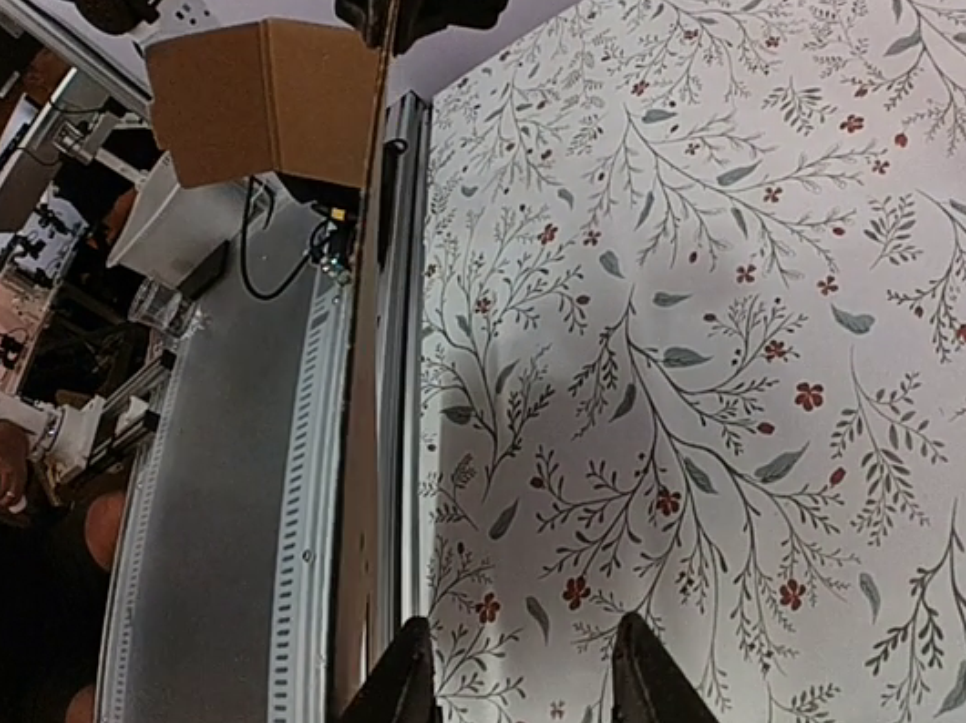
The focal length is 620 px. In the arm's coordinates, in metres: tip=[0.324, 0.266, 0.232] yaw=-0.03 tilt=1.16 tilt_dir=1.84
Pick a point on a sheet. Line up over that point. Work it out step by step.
Sheet: at (760, 370)
Spot straight below the gripper: (791, 665)
Gap right in the picture ≈ 0.014 m (as if seen from straight overhead; perspective puts the point's pixel left of the landing spot)
Gap up in the picture ≈ 0.160 m
Picture right, in the arm's axes = (cos(yaw), sin(yaw)) = (cos(-0.03), sin(-0.03)) = (1.000, -0.030)
Picture up, in the arm's axes = (-sin(yaw), cos(yaw)) = (0.030, 1.000)
Move = gap right * picture right + gap up * picture up = 0.014 * (1.000, -0.030) + 0.160 * (0.030, 1.000) = (0.019, 0.160) m
Target = tip + move = (0.324, 0.266) + (0.019, 0.160) = (0.343, 0.426) m
Distance to move = sqrt(0.019^2 + 0.160^2) = 0.161 m
Already lined up (within 0.02 m)? 0.161 >= 0.02, so no
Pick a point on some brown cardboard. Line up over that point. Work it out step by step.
Brown cardboard: at (270, 93)
Spot straight below the gripper: (791, 665)
Gap right in the picture ≈ -0.095 m
Gap up in the picture ≈ 0.202 m
Picture right, in the arm's axes = (cos(yaw), sin(yaw)) = (cos(-0.03), sin(-0.03)) = (1.000, -0.030)
Picture up, in the arm's axes = (-sin(yaw), cos(yaw)) = (0.030, 1.000)
Move = gap right * picture right + gap up * picture up = -0.095 * (1.000, -0.030) + 0.202 * (0.030, 1.000) = (-0.089, 0.205) m
Target = tip + move = (0.324, 0.266) + (-0.089, 0.205) = (0.235, 0.471) m
Distance to move = sqrt((-0.089)^2 + 0.205^2) = 0.223 m
Already lined up (within 0.02 m)? 0.223 >= 0.02, so no
